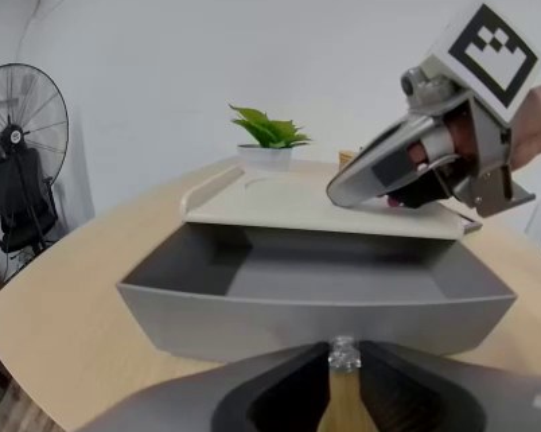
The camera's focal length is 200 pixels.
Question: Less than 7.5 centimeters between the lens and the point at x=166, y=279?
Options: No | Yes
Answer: No

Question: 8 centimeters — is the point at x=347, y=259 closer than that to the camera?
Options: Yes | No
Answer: No

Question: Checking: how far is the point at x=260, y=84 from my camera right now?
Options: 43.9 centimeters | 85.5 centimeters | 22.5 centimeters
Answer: 85.5 centimeters

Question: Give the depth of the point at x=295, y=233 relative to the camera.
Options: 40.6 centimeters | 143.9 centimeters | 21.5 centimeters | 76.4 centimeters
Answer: 21.5 centimeters

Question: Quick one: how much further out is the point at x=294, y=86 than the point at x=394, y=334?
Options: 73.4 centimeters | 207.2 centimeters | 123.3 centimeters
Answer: 73.4 centimeters

